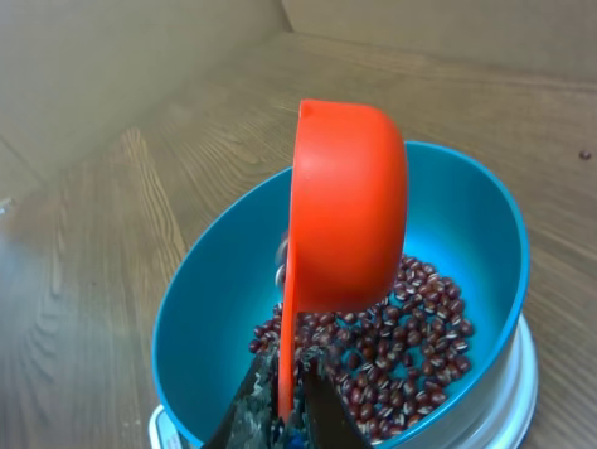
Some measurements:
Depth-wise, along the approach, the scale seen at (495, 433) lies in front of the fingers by 4.8 cm.
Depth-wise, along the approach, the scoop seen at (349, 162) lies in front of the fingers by 2.4 cm.
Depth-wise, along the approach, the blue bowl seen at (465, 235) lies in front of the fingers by 11.0 cm.
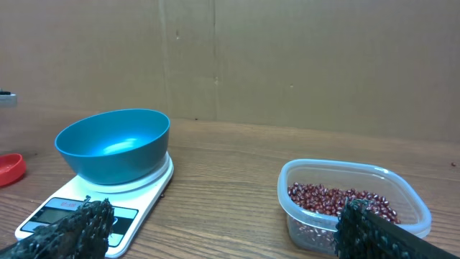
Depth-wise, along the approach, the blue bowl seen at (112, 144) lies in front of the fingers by 30.8 cm.
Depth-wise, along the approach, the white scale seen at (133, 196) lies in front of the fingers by 19.6 cm.
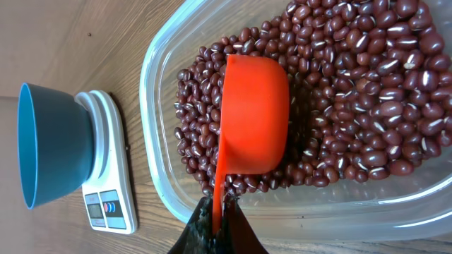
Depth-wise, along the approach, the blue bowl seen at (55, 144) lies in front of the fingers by 15.5 cm.
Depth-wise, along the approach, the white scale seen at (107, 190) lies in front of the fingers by 18.5 cm.
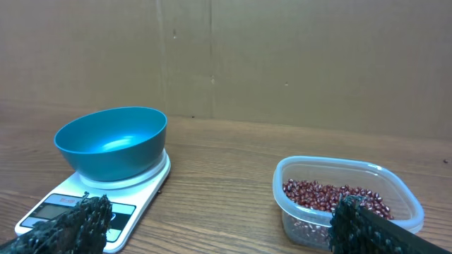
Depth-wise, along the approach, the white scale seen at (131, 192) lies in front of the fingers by 19.6 cm.
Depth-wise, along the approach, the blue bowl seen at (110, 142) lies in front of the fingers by 30.7 cm.
